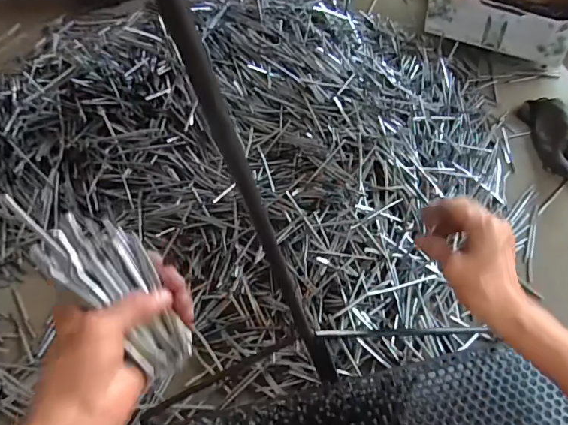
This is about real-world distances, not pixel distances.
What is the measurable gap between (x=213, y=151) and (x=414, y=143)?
33.7 centimetres

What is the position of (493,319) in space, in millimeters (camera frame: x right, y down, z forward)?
(178, 90, 362)

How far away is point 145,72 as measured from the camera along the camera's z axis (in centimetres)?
79.9

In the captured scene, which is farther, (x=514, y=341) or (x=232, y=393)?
(x=232, y=393)

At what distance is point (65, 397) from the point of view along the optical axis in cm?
32.5

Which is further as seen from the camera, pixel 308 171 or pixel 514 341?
pixel 308 171

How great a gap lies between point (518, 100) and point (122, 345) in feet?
2.50

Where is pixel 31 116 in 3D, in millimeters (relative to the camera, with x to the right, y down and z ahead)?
(-417, -164, 848)

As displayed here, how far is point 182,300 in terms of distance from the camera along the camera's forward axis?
38.0 cm

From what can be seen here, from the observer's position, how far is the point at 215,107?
8.09 inches

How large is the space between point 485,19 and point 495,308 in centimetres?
63.0

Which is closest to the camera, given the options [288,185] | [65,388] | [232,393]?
[65,388]

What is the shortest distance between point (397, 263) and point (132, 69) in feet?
1.76

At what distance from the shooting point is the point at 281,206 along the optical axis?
68.8cm

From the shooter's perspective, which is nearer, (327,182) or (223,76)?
(327,182)

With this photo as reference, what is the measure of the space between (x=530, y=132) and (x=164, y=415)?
0.72 meters

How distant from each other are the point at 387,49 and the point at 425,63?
7.5 centimetres

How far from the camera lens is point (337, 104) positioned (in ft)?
2.36

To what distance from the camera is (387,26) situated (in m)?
0.88

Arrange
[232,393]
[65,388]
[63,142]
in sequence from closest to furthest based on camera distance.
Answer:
[65,388] → [232,393] → [63,142]

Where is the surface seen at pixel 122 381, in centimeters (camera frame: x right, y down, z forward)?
(-11.3, 12.1, 35.2)

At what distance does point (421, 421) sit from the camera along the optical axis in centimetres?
58.6

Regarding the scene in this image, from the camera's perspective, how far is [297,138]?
0.74 m
